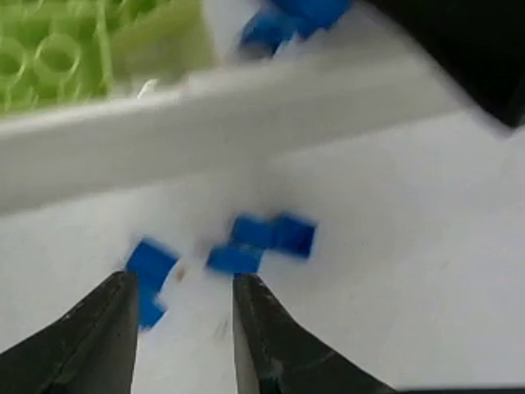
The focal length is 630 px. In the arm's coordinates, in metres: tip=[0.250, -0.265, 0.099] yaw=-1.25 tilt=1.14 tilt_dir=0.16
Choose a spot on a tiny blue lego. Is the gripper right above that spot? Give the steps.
Tiny blue lego: at (152, 260)
Going straight down, the gripper lands at: (122, 314)
Gap right in the image ≈ 0.010 m
Gap up in the image ≈ 0.020 m
Image right, in the arm's axes = (cos(yaw), sin(yaw)) = (cos(-1.25), sin(-1.25)) = (0.315, -0.949)
Image up, in the arm's axes = (-sin(yaw), cos(yaw)) = (0.949, 0.315)
Move = gap right × image right + gap up × image up = 0.010 × (0.315, -0.949) + 0.020 × (0.949, 0.315) = (0.022, -0.003) m
New position = tip + move = (0.250, -0.265) + (0.022, -0.003) = (0.272, -0.268) m
Distance to move = √(0.022² + (-0.003)²) = 0.022 m
Lined up (within 0.02 m)? 0.022 ≥ 0.02, so no
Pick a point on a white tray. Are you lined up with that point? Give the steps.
White tray: at (259, 123)
Going straight down, the gripper lands at: (122, 314)
Gap right in the image ≈ 0.055 m
Gap up in the image ≈ 0.080 m
Image right, in the arm's axes = (cos(yaw), sin(yaw)) = (cos(-1.25), sin(-1.25)) = (0.315, -0.949)
Image up, in the arm's axes = (-sin(yaw), cos(yaw)) = (0.949, 0.315)
Move = gap right × image right + gap up × image up = 0.055 × (0.315, -0.949) + 0.080 × (0.949, 0.315) = (0.093, -0.027) m
New position = tip + move = (0.250, -0.265) + (0.093, -0.027) = (0.343, -0.292) m
Distance to move = √(0.093² + (-0.027)²) = 0.097 m
Lined up (within 0.02 m)? 0.097 ≥ 0.02, so no
